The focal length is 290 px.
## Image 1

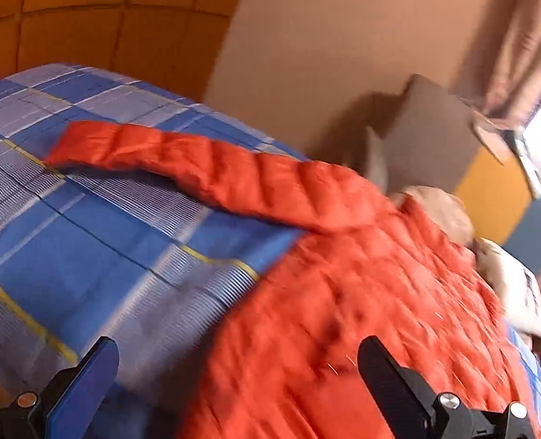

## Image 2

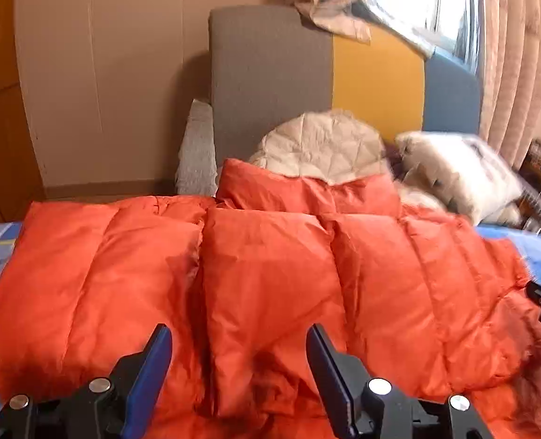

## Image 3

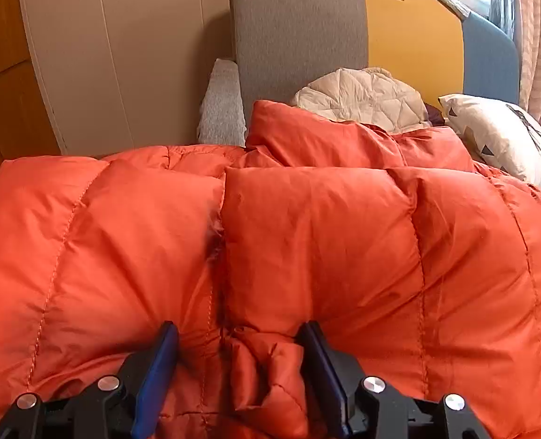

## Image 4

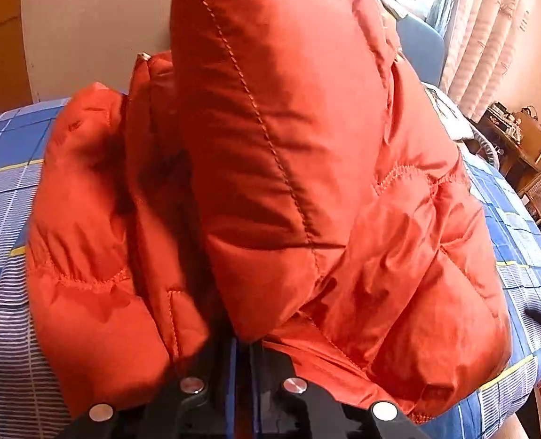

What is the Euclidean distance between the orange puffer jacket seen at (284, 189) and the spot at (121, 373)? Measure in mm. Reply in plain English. It comes to 85 mm.
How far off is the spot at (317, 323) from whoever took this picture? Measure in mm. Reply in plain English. About 111 mm from the camera.
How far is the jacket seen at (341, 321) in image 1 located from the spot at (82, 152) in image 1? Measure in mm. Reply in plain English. 340 mm or so.
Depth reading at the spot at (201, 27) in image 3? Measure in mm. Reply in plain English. I'd estimate 900 mm.
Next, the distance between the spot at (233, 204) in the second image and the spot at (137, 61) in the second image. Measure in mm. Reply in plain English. About 1055 mm, straight-line.
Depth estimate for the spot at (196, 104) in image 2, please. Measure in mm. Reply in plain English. 841 mm.
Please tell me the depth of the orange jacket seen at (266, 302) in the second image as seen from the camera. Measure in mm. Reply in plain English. 153 mm or so.
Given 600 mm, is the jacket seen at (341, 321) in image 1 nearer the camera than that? Yes
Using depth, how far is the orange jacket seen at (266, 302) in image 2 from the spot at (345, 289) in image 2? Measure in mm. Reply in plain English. They're about 50 mm apart.
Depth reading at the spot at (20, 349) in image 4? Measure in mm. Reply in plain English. Its depth is about 122 mm.
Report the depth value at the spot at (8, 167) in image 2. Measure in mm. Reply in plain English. I'd estimate 880 mm.
